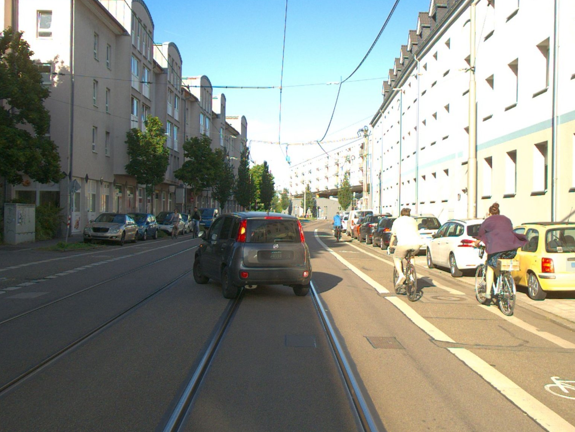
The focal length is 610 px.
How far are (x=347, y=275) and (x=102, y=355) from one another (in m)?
9.55

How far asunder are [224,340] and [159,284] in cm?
598

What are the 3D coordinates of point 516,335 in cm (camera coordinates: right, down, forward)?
(317, 157, 838)

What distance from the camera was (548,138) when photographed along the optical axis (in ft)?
61.4

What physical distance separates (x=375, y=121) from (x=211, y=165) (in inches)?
717

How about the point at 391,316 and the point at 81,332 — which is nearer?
the point at 81,332

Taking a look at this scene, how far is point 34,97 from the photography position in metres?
26.4

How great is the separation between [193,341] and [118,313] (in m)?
2.26

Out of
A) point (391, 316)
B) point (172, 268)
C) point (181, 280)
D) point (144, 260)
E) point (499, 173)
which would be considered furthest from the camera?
point (499, 173)

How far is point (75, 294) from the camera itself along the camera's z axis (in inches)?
445

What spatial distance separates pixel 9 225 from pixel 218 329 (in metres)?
20.3

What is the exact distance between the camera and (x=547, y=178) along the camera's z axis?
19.5 meters

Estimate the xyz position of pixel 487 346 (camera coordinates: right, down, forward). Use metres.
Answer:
(2.51, 1.55, 7.59)

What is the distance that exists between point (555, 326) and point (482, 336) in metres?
1.86

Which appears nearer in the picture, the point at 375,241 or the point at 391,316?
the point at 391,316

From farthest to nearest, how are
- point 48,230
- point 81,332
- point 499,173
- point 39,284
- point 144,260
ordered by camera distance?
point 48,230 > point 499,173 > point 144,260 > point 39,284 > point 81,332

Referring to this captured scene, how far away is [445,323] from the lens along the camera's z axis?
9.07 metres

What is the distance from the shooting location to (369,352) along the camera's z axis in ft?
22.7

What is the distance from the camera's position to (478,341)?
7.86 metres

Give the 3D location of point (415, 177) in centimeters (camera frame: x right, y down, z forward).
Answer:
(807, -229, 3813)

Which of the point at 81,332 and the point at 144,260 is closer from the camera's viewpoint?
the point at 81,332

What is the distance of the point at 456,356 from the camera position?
23.0ft

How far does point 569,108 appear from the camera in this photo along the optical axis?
17.3 meters
